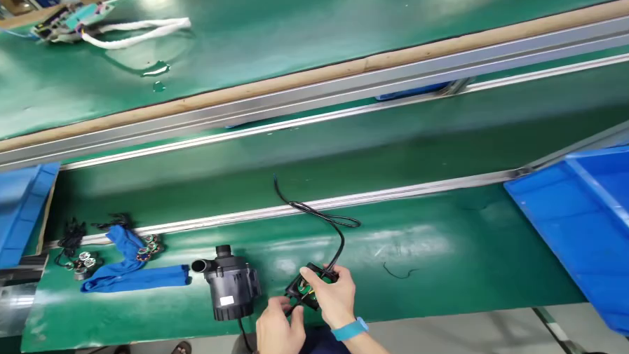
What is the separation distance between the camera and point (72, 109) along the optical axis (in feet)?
0.717

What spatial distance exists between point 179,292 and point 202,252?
6.57 inches

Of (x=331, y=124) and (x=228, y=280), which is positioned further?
(x=331, y=124)

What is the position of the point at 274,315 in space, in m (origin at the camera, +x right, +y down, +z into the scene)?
(-0.065, 0.315, 0.328)

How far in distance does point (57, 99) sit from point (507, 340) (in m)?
2.025

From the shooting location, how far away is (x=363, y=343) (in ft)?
1.008

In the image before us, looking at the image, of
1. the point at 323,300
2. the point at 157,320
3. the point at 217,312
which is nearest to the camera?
the point at 323,300

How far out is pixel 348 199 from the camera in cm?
69.4

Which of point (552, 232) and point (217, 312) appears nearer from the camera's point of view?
point (217, 312)

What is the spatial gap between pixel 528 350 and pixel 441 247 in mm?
1188

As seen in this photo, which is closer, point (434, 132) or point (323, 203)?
point (323, 203)

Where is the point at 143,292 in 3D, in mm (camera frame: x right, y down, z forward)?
(-496, 450, 488)

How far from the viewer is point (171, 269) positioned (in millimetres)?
527

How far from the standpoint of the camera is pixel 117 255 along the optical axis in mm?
540

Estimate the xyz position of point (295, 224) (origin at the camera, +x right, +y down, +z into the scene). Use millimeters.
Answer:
(-57, 186, 631)

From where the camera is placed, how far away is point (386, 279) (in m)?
0.597

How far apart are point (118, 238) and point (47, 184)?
1.429 ft

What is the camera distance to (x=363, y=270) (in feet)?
1.957

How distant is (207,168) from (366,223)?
1.873 ft

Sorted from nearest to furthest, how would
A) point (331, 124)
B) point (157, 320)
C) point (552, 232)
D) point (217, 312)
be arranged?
point (217, 312)
point (157, 320)
point (552, 232)
point (331, 124)

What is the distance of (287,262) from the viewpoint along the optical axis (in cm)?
57.3

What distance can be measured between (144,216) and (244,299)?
1.768 ft

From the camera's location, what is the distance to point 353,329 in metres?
0.338
